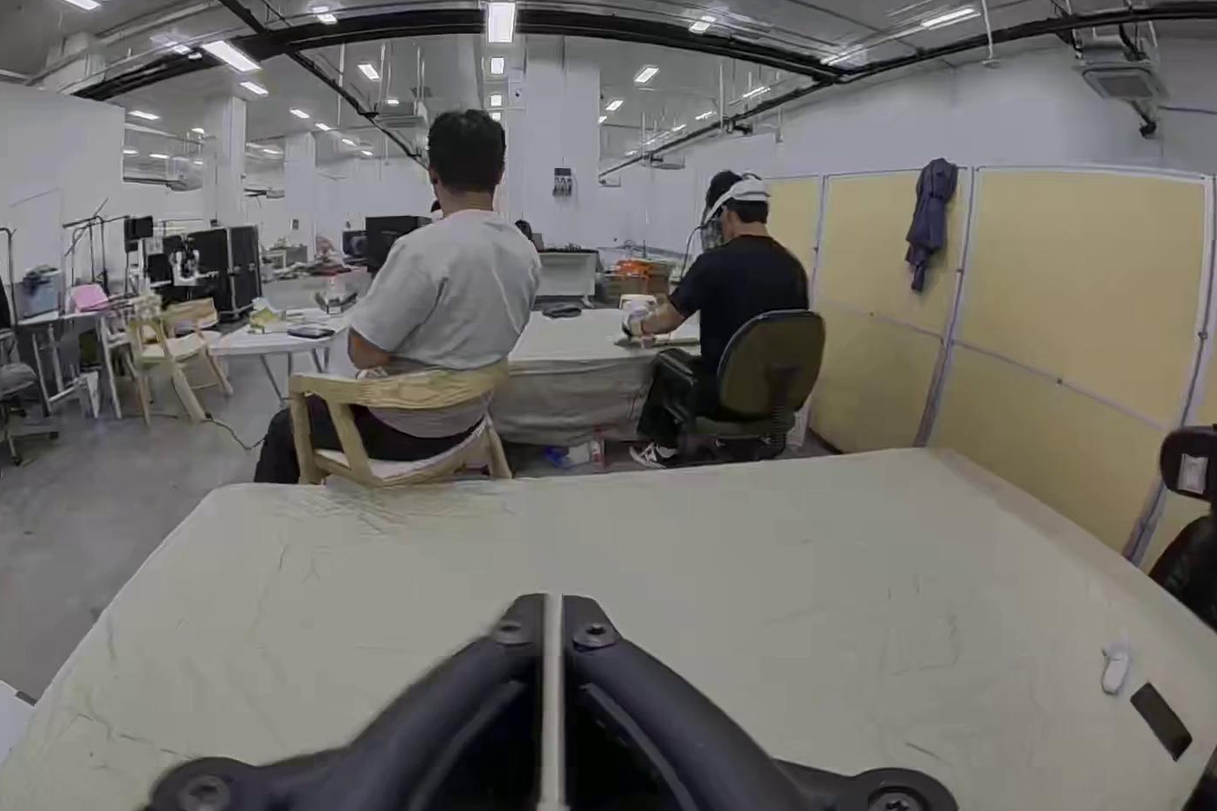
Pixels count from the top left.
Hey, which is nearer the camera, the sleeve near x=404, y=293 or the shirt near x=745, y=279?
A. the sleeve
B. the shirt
A
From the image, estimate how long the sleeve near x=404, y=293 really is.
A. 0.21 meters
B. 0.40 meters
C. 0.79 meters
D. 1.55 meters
A
